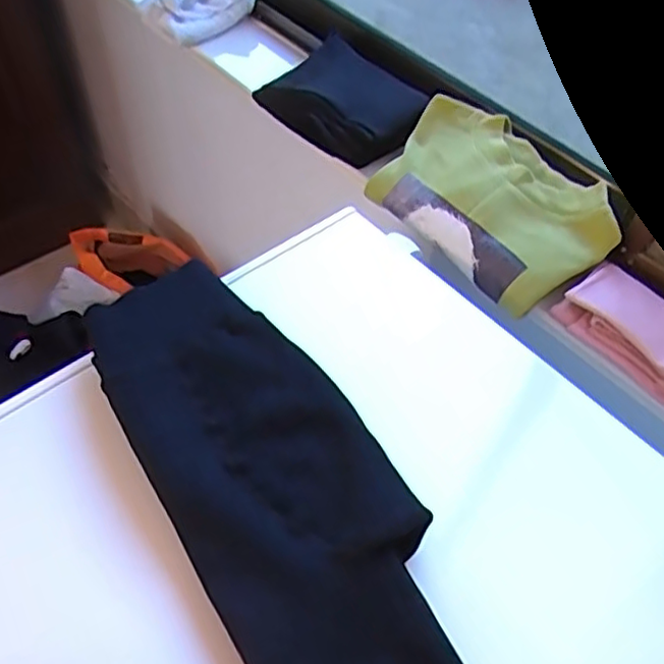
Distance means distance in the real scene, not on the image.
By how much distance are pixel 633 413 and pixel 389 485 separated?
362 mm

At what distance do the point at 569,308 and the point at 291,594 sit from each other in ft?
1.496

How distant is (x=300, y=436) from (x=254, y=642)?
16.9cm

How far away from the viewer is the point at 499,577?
132.8cm

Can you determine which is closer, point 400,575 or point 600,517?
point 400,575

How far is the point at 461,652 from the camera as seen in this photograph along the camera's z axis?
1327mm

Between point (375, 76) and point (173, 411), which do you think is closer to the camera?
point (173, 411)

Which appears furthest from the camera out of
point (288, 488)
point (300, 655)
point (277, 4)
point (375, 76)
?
point (277, 4)

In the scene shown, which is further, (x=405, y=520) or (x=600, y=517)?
(x=600, y=517)

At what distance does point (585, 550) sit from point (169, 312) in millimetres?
1005

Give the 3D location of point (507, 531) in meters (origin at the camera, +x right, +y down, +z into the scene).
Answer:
(0.354, 0.401, 1.334)

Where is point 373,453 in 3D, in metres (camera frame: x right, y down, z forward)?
(0.035, 0.103, 0.558)

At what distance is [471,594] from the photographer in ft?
4.387

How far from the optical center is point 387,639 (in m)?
0.484

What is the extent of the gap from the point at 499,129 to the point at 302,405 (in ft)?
1.573

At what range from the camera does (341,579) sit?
19.78 inches

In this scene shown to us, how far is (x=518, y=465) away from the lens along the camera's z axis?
4.286 ft

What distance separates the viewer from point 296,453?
569mm

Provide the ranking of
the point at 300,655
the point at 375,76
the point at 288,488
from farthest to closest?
the point at 375,76
the point at 288,488
the point at 300,655

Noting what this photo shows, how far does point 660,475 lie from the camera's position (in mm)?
1209

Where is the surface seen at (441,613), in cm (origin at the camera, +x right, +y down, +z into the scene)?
(22.1, 57.0, 133.9)

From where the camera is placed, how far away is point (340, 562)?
0.507m

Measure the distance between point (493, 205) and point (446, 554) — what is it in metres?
0.837
